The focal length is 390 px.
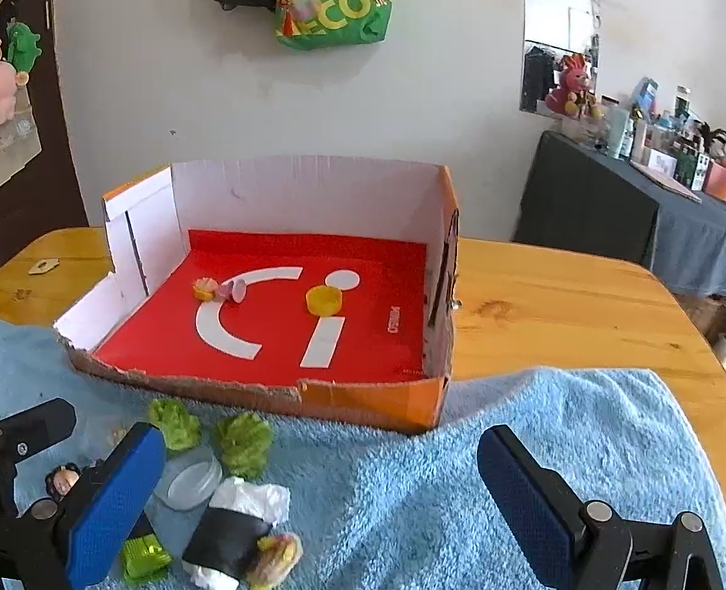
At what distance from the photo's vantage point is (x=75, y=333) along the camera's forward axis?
0.239 meters

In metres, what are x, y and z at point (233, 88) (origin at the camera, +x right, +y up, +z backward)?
(-0.416, 0.711, -1.121)

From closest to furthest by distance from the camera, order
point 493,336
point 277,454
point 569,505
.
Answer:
point 569,505 < point 277,454 < point 493,336

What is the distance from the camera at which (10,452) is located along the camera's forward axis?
0.085 metres

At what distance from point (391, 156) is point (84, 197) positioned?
1.315 metres

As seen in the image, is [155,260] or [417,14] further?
[417,14]

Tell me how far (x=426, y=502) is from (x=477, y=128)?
1253 millimetres

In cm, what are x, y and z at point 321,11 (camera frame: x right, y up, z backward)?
(-9.0, 80.0, -86.6)

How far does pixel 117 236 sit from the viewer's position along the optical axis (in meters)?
0.285

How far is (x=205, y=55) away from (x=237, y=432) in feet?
4.339

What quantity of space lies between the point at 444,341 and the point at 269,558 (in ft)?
0.501

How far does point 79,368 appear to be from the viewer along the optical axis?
23.4cm

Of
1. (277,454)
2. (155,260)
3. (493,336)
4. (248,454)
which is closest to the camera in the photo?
(248,454)

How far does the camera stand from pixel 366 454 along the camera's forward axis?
187mm

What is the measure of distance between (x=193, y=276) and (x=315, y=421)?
0.751ft

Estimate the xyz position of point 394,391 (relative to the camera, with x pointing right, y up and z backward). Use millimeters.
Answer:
(16, -47, -185)

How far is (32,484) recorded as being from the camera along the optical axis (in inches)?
6.06

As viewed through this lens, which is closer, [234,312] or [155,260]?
[234,312]

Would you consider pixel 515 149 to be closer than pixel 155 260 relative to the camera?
No

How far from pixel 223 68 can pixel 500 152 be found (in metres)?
0.978

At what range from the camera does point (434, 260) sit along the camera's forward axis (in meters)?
0.345

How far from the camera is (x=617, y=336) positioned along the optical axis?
314mm

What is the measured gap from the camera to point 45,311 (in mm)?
318
